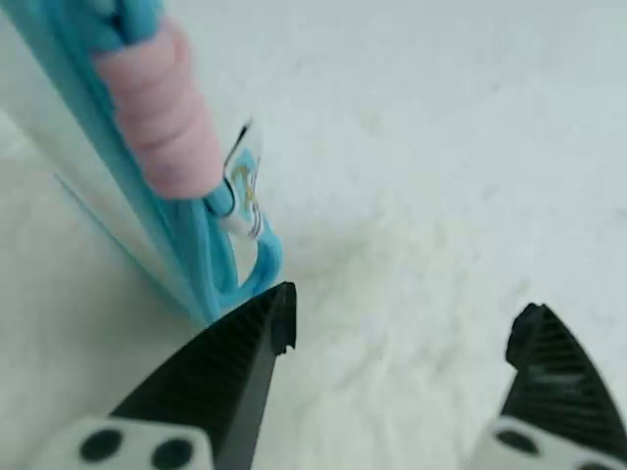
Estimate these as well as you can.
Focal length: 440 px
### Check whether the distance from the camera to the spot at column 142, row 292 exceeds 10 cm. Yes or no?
yes

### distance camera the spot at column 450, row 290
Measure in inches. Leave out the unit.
8.5

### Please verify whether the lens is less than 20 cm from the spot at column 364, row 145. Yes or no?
no

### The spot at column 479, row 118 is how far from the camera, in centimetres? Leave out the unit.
25.2

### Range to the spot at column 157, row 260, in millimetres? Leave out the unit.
220

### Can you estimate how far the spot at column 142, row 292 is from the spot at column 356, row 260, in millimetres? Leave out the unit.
105

